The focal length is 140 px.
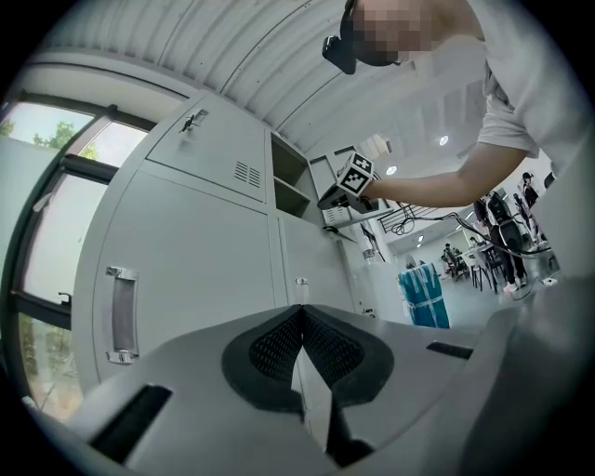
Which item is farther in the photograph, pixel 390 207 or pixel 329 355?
pixel 390 207

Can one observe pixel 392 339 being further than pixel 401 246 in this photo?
No

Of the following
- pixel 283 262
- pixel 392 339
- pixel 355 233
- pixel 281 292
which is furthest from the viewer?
pixel 355 233

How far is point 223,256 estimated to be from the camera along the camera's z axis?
0.660 feet

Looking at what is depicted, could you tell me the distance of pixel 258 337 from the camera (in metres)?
0.06

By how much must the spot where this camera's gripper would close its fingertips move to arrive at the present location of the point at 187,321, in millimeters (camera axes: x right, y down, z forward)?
(-144, 49, 20)

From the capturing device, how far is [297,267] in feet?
1.02

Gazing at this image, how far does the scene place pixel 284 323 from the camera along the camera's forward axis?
0.271 ft

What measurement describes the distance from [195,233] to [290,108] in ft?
5.56

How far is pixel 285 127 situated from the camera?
1.38m

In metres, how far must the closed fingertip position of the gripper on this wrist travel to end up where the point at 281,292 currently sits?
0.16

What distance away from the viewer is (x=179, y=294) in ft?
0.45

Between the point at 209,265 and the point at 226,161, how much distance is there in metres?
0.24

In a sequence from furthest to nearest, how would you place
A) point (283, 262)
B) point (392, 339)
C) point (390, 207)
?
point (390, 207)
point (283, 262)
point (392, 339)

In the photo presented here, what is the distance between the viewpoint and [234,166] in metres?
0.29

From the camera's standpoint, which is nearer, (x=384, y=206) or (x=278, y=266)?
(x=278, y=266)

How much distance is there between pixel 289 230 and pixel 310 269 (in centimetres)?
11.1

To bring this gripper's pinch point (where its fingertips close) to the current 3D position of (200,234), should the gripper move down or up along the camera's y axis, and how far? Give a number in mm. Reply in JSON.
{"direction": "up", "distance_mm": 58}

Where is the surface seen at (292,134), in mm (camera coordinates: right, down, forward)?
(-75, -1251, 1472)

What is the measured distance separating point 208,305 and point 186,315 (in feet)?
0.10

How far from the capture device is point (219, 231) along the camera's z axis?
212 mm

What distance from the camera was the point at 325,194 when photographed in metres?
0.41

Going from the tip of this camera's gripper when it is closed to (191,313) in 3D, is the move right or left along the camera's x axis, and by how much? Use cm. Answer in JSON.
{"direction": "left", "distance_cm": 14.2}

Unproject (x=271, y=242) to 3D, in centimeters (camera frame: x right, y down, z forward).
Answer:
(-5.7, 0.9, 28.6)

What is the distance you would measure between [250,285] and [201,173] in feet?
0.74

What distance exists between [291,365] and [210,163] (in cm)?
34.4

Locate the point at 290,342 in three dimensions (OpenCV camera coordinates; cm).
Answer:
(-0.6, 7.4, 8.5)
